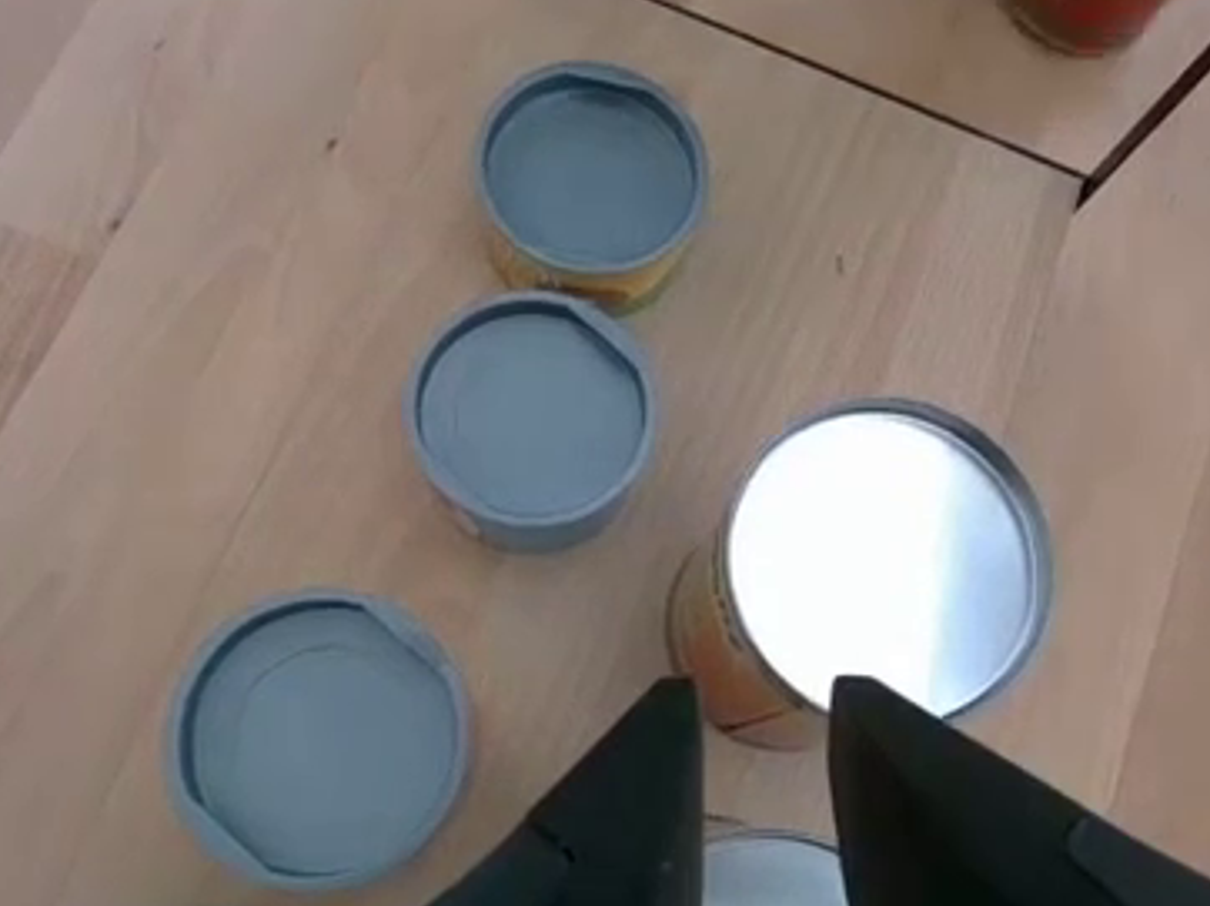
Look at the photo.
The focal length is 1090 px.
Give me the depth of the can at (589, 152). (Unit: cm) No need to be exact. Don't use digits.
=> thirty centimetres
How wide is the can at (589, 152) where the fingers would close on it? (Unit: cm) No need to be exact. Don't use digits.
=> six centimetres
